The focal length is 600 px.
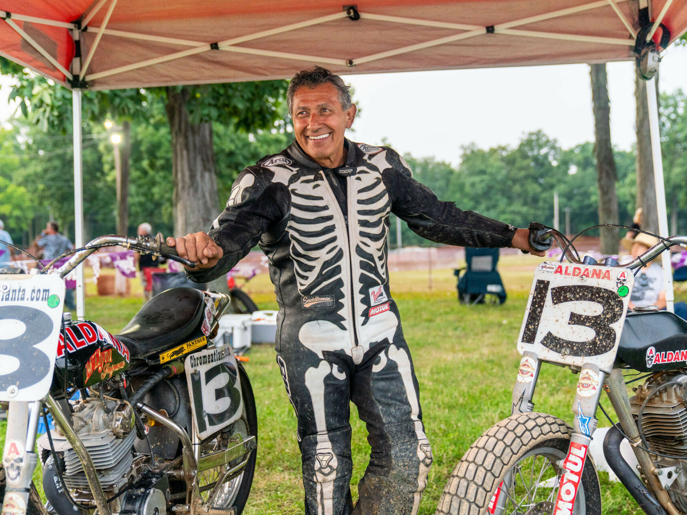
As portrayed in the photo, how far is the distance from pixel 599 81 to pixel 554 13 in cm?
798

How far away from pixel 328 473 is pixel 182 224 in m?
6.50

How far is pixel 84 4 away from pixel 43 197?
4096 cm

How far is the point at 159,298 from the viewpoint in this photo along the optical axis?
278cm

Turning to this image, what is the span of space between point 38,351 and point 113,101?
6.63 meters

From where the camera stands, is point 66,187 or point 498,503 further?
point 66,187

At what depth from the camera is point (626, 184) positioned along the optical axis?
5602 cm

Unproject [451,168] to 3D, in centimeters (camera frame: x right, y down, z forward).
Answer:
(1194, -987, 6676)

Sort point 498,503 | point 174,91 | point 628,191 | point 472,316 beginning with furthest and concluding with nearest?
1. point 628,191
2. point 472,316
3. point 174,91
4. point 498,503

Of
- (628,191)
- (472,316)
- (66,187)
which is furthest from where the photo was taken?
(628,191)

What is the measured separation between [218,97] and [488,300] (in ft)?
22.8

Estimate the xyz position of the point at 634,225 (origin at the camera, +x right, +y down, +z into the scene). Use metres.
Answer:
(3.98, -0.44, 8.27)

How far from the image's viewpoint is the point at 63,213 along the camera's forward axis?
4024 centimetres

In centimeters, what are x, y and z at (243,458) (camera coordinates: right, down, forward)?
(-49, 97, 292)

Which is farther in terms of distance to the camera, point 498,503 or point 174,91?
point 174,91

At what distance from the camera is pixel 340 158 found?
8.05 feet

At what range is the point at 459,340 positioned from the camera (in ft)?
25.8

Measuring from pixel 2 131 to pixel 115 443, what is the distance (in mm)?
68142

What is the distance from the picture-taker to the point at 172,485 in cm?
261

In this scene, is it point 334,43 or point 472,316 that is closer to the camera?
point 334,43

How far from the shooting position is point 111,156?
32179 mm

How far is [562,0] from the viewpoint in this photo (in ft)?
11.0

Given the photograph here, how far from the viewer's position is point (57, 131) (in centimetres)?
803
